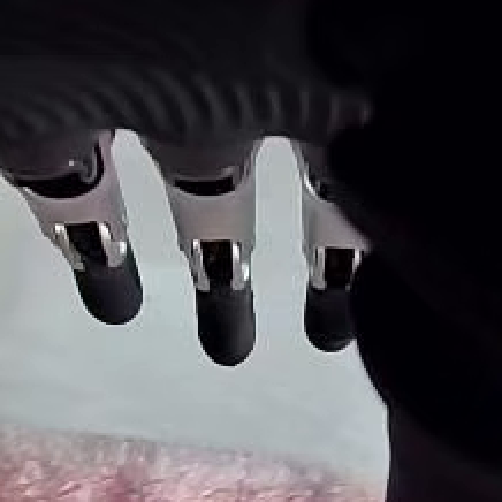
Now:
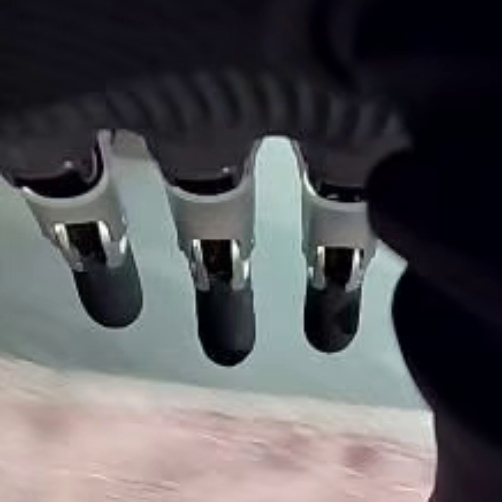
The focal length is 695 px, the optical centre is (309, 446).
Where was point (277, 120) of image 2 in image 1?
on the gripper
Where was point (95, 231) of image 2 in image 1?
on the gripper
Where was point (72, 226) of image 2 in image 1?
on the gripper
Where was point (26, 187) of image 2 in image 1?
on the gripper
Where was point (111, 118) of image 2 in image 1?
on the gripper
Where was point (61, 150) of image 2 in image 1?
on the gripper
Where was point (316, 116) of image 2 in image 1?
on the gripper
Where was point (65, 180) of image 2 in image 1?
on the gripper
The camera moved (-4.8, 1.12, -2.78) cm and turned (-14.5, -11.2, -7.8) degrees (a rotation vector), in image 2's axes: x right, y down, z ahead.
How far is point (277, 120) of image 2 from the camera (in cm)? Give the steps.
Same point in image 1: it moves with the camera, so can't triangulate
Depth ~ 8.7 cm
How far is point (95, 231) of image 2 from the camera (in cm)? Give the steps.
Same point in image 1: it moves with the camera, so can't triangulate
Depth ~ 14.2 cm
